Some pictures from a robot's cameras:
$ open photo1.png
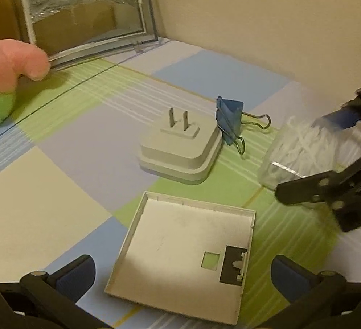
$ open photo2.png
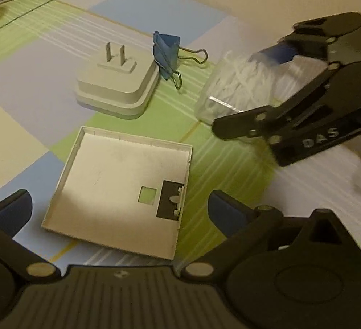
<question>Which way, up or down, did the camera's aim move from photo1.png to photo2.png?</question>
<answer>Down.</answer>
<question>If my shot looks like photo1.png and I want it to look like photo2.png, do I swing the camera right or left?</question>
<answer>Right.</answer>
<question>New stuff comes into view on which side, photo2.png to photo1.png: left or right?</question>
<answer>Left.</answer>
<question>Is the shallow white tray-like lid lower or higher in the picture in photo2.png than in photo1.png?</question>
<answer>Higher.</answer>
